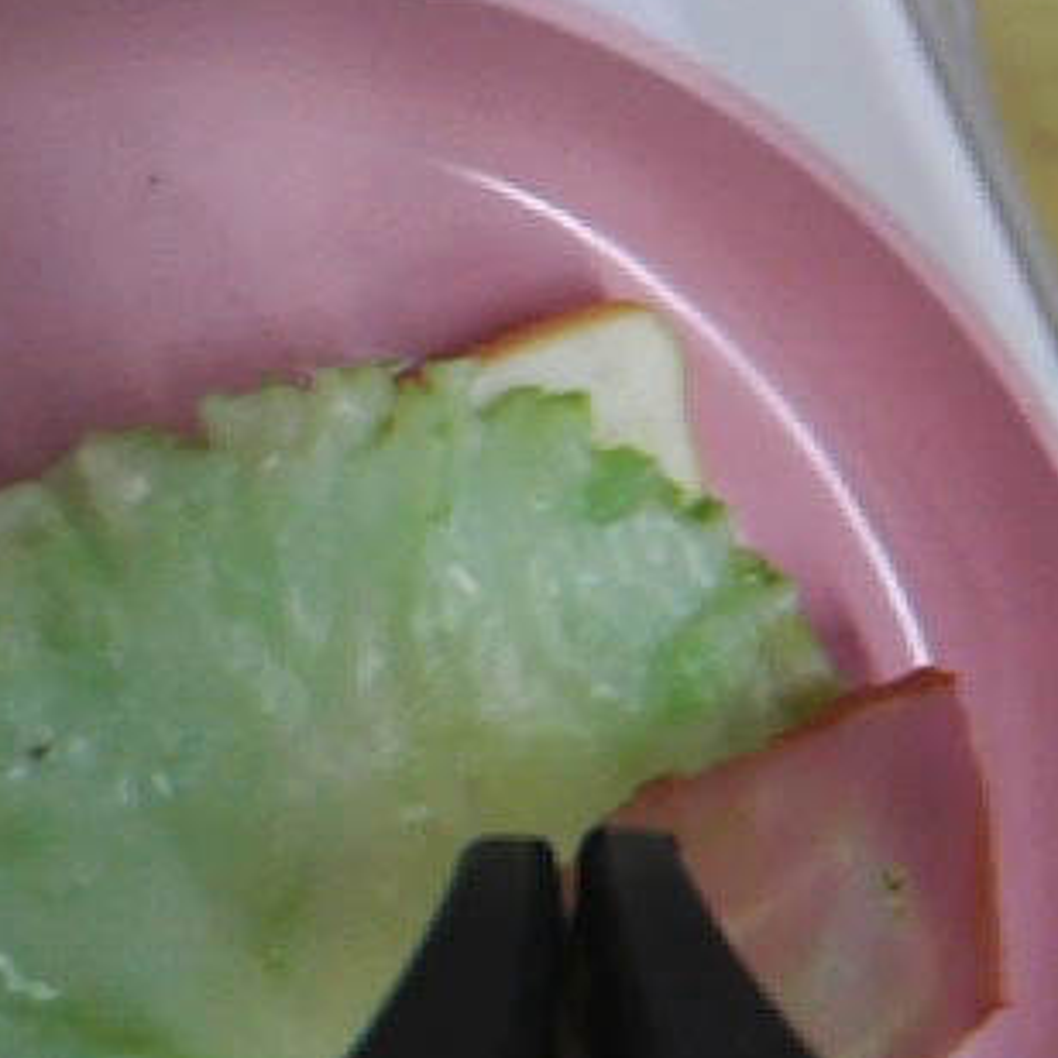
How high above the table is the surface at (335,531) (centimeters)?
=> 2.9
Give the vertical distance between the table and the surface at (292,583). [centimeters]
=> 2.9
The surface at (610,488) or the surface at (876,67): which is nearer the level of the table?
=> surface at (876,67)
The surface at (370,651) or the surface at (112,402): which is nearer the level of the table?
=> surface at (112,402)
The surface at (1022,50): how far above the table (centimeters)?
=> 1.7
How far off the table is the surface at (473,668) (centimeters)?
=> 3.0
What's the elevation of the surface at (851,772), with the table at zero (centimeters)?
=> 3.9
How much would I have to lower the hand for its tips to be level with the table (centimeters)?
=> 7.4
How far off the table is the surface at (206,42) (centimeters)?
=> 1.8
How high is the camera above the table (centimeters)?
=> 18.4
